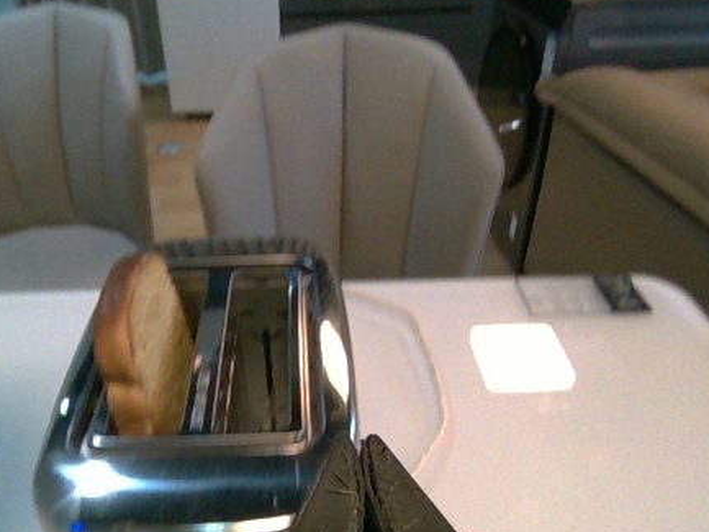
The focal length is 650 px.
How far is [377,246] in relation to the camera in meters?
1.177

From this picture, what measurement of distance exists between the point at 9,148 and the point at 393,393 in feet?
3.824

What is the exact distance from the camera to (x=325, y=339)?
1.177ft

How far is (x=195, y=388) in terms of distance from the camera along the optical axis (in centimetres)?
32.2

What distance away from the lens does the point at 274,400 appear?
0.461 m

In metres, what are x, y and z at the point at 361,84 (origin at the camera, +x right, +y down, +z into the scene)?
(0.009, -0.296, 1.093)

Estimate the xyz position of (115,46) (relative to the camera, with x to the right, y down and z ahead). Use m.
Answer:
(-0.475, -0.435, 1.286)

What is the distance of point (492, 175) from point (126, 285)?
803 millimetres

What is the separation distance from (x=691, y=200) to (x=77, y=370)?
46.61 inches

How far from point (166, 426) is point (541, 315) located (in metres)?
0.487

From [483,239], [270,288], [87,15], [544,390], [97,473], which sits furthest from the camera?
[87,15]

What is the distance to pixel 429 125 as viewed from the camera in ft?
3.555

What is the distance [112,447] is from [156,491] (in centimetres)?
3.6

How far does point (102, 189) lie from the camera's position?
4.571 ft

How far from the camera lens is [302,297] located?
39.6 cm

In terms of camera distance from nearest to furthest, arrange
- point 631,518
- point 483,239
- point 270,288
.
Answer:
1. point 270,288
2. point 631,518
3. point 483,239

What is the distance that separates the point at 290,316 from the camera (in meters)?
0.378

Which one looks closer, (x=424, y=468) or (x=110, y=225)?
(x=424, y=468)

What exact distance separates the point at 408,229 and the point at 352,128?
19.8 centimetres

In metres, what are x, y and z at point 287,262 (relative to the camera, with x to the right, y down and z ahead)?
(-0.044, -0.002, 0.427)

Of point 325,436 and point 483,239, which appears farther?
point 483,239

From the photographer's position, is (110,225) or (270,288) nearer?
(270,288)

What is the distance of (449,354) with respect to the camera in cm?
65.2
